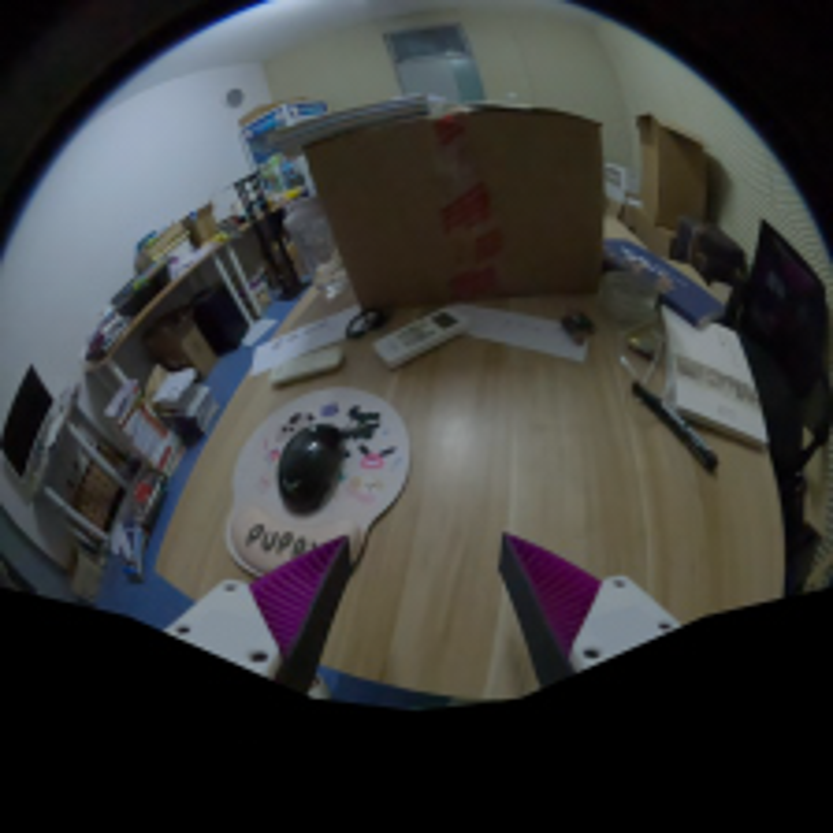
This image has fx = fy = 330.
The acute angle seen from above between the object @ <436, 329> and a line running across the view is 27 degrees.
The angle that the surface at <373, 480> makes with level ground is 1 degree.
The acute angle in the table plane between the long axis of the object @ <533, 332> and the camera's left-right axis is 32 degrees.
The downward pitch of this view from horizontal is 49 degrees.
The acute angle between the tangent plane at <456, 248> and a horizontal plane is 89 degrees.
